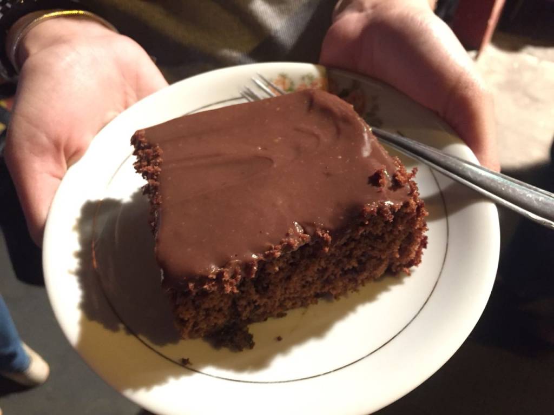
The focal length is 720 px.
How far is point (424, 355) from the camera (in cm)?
27.3
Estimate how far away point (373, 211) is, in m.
0.272
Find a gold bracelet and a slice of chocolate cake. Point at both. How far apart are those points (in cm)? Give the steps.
Gold bracelet: at (39, 19), depth ≈ 38.1 cm
Slice of chocolate cake: at (273, 209), depth ≈ 27.3 cm
Gap across the image ≈ 16.1 cm
Depth gap = 38.1 − 27.3 = 10.8 cm
Distance = √(gap across the image² + depth gap²) = √(16.1² + 10.8²) = 19.4 cm
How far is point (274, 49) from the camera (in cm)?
39.4
